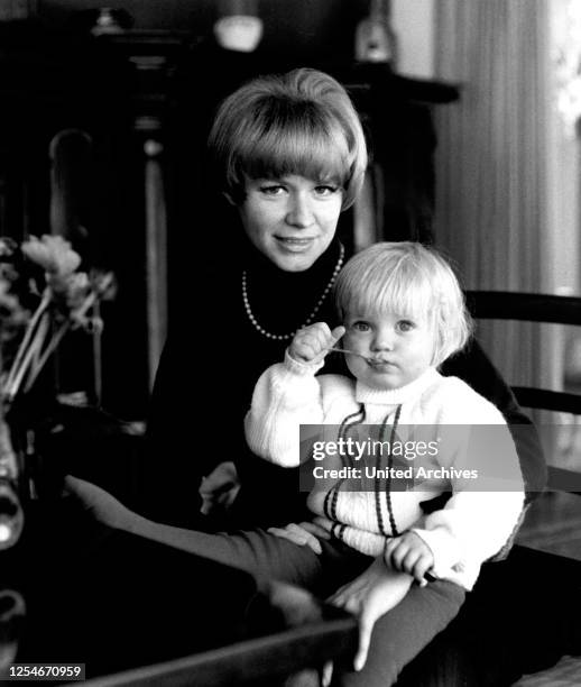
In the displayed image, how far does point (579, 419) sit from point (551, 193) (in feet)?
2.71

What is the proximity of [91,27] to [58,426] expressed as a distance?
1.03 meters

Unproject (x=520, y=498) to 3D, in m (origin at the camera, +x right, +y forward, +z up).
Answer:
(0.28, 1.32, -0.19)

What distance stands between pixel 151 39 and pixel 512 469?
5.40 feet

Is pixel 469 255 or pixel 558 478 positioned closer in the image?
pixel 558 478

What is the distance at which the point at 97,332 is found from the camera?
2.66 metres

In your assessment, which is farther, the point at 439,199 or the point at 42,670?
the point at 439,199

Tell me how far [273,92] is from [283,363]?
401 mm

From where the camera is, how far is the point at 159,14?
10.3ft

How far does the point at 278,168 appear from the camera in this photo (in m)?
1.51

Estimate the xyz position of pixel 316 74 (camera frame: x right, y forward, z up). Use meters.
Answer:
(0.04, 1.58, 0.39)

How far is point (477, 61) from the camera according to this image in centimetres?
354

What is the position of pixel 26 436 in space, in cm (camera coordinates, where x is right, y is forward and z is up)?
(-30, 120, -10)

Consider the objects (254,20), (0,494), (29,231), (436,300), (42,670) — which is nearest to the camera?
(42,670)

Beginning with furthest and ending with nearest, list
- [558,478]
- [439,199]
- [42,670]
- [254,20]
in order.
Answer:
[439,199] > [254,20] > [558,478] > [42,670]

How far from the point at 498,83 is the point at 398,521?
247cm

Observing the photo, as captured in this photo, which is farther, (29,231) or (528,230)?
(528,230)

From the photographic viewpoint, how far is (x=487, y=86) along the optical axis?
3.53 meters

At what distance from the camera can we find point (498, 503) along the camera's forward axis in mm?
1284

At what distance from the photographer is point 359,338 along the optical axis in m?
1.37

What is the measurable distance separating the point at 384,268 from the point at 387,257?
2 centimetres

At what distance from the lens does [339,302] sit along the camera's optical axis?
1395 mm

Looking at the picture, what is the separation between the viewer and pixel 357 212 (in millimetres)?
3119
